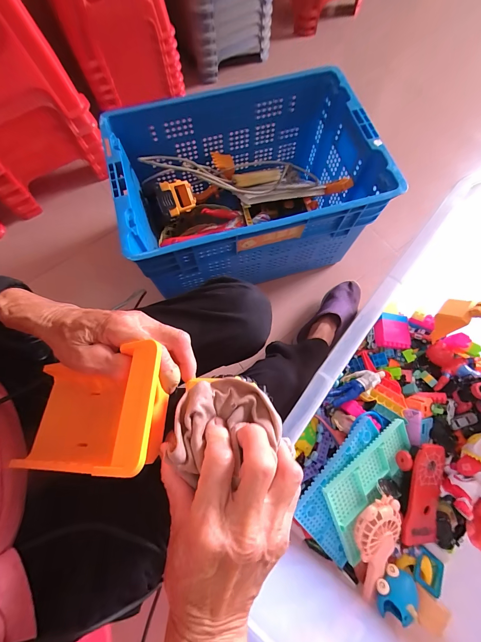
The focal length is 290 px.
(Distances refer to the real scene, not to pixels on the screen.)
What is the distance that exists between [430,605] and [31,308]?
0.819 metres

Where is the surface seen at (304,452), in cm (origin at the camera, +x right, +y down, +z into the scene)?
(14.1, 29.0, 63.0)

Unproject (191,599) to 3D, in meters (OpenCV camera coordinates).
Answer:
(-0.031, 0.179, 0.184)

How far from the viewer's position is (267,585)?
53.4cm

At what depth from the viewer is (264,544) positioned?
18.5 centimetres

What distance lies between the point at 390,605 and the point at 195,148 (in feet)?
3.517

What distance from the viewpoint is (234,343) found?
1.221 ft

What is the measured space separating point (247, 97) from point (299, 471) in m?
0.791

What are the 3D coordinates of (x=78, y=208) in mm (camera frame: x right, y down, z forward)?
(-537, -372, 949)

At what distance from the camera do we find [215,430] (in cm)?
22.1

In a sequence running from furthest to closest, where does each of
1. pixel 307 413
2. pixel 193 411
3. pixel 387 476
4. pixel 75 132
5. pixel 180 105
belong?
pixel 75 132, pixel 180 105, pixel 387 476, pixel 307 413, pixel 193 411

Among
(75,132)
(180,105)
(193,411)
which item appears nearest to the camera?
(193,411)

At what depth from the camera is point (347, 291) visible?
2.518ft

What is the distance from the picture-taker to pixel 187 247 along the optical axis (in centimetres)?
54.9

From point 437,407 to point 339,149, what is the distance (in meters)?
0.676

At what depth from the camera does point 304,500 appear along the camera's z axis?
0.533 meters

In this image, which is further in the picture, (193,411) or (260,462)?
(193,411)

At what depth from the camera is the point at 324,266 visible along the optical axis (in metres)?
0.872

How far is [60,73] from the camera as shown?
68.7 centimetres

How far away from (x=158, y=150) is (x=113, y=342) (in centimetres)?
69.8

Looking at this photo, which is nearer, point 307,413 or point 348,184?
point 307,413

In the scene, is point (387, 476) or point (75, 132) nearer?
point (387, 476)

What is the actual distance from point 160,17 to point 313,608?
132.9cm
